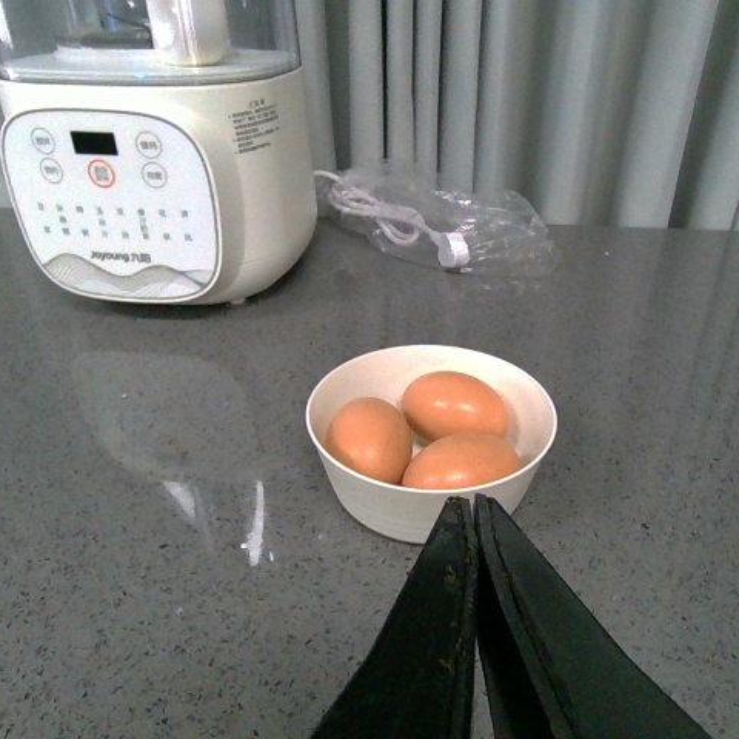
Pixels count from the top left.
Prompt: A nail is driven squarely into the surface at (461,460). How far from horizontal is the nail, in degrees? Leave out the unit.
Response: 80

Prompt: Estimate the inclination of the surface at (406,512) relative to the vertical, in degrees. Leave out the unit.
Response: 17

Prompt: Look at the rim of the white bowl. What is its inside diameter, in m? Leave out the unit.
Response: 0.111

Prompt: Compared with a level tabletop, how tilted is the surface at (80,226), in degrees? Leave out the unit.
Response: 89

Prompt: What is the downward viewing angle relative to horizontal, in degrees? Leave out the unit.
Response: 31

